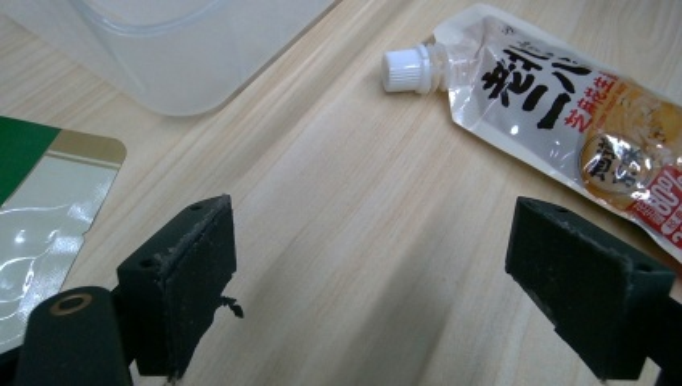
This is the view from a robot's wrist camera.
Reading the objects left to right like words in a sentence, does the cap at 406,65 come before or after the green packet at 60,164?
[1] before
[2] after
[2]
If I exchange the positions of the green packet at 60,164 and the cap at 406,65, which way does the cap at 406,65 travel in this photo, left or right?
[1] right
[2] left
[2]
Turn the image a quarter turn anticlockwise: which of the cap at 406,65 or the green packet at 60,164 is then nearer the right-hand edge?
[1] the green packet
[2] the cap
[1]
